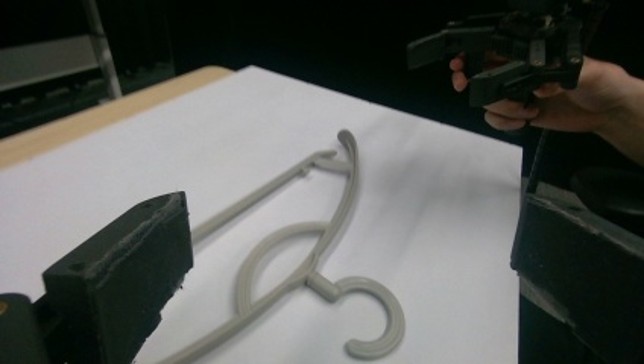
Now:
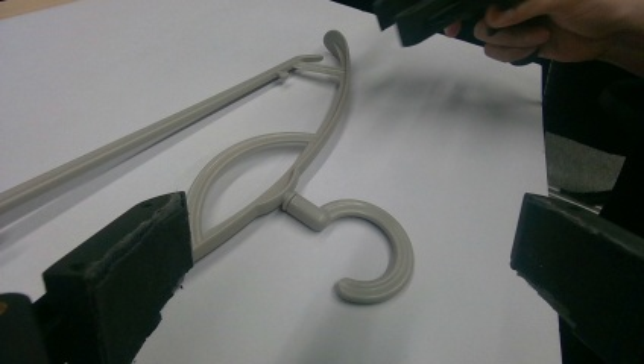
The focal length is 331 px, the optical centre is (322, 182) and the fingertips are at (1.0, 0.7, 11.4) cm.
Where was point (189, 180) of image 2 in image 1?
[238, 263]
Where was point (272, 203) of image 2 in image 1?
[299, 280]
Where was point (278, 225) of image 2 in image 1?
[304, 297]
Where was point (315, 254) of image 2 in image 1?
[330, 320]
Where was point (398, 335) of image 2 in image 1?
out of view
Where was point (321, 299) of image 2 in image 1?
[334, 356]
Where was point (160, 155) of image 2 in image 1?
[216, 242]
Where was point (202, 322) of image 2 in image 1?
out of view
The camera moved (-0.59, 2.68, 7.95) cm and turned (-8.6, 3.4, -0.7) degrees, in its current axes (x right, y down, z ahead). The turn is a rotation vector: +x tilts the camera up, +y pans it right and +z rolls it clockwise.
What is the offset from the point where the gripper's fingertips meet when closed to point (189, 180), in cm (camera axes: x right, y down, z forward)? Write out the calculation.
Same point in image 1: (238, 263)
Lens distortion: small
With the camera's turn undone = (238, 263) rotated by (8.6, -3.4, 0.7) degrees = (218, 212)
Shift in y = 212 - 180 = 32 px
Pixels from centre = 212 - 182 = 30 px
Depth = (focal length * move down - pixels from centre * move ahead) / shift = (331 * 2.68 - 30 * 7.95) / 32 = (887.08 - 238.5) / 32 = 648.58 / 32 = 20.3 cm
Right of the camera = (x - centre x) * depth / focal length = (189 - 322) * 20.3 / 331 = -8.2 cm
Down from the camera = (y - centre y) * depth / focal length = (180 - 182) * 20.3 / 331 = -0.1 cm
Offset = (right, down, depth) - fingertips = (-8.2, -0.1, 20.3) - (1.0, 0.7, 11.4) = (-9.2, -0.8, 8.9) cm
If I closed now, would that point be between the fingertips? no
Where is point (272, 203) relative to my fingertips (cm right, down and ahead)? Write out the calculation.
Same point in image 1: (299, 280)
Lens distortion: small
With the camera's turn undone = (299, 280) rotated by (8.6, -3.4, 0.7) degrees = (279, 228)
Shift in y = 228 - 203 = 25 px
Pixels from centre = 228 - 182 = 46 px
Depth = (focal length * move down - pixels from centre * move ahead) / shift = (331 * 2.68 - 46 * 7.95) / 25 = (887.08 - 365.7) / 25 = 521.38 / 25 = 20.9 cm
Right of the camera = (x - centre x) * depth / focal length = (272 - 322) * 20.9 / 331 = -3.2 cm
Down from the camera = (y - centre y) * depth / focal length = (203 - 182) * 20.9 / 331 = 1.3 cm
Offset = (right, down, depth) - fingertips = (-3.2, 1.3, 20.9) - (1.0, 0.7, 11.4) = (-4.2, 0.6, 9.5) cm
If I closed now, would that point be between the fingertips? no
